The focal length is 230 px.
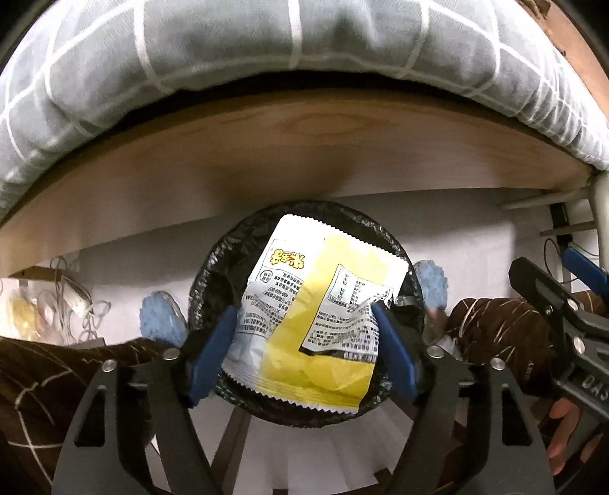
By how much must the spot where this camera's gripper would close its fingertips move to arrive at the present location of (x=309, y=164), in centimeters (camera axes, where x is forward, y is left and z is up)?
(5.9, -0.6, 10.7)

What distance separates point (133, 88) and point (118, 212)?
0.181m

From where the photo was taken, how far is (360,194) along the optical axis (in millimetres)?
282

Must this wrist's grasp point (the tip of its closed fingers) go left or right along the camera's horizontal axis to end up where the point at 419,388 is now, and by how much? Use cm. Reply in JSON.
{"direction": "right", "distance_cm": 3.8}

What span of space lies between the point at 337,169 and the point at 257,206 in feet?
0.359

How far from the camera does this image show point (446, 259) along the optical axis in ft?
1.764

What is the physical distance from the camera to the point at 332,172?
0.212 metres

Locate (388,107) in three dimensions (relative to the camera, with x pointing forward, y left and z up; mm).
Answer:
(122, -55, 91)

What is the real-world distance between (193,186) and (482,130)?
262 millimetres

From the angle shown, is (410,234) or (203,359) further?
(410,234)

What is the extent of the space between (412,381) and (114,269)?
0.685 meters

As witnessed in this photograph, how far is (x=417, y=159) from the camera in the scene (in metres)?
0.199

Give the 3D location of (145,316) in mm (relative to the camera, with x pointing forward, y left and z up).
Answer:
(432, 355, -150)

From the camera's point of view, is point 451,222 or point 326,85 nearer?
point 326,85

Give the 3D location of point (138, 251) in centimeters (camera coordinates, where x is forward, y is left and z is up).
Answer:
(49.4, 42.0, -0.2)

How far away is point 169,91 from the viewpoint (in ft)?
0.222

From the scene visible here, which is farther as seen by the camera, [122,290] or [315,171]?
[122,290]

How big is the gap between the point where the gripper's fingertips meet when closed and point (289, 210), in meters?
0.160

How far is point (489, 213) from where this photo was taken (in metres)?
0.574

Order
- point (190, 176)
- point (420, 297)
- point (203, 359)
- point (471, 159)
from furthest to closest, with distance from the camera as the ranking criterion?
point (420, 297)
point (471, 159)
point (190, 176)
point (203, 359)

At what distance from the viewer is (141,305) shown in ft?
1.553

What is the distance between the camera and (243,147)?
0.483ft

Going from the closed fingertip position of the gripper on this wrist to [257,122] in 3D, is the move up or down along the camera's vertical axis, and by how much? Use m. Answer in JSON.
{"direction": "up", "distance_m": 0.111}

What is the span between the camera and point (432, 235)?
0.541m

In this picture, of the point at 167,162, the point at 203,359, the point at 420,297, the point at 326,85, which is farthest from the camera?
the point at 420,297

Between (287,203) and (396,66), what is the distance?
0.660 feet

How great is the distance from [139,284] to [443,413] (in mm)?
626
